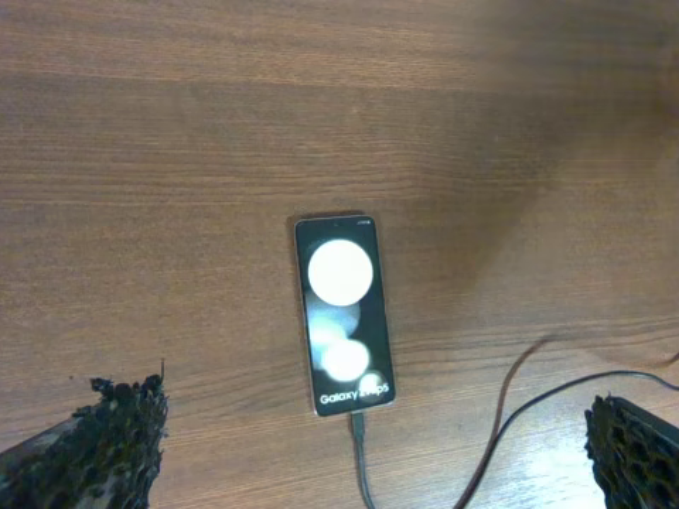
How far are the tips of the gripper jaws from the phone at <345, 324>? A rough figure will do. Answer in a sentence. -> Distance from the claw tips to the phone at <345, 324> is estimated at 30 cm.
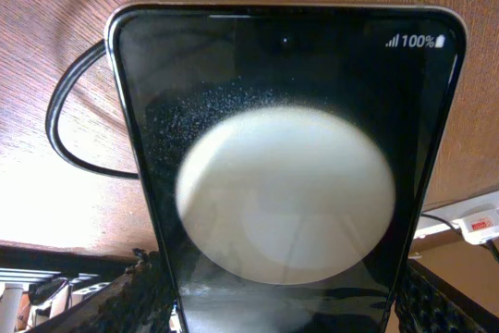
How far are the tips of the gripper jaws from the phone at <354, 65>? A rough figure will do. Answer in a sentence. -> Distance from the claw tips to the phone at <354, 65> is estimated at 7 cm.
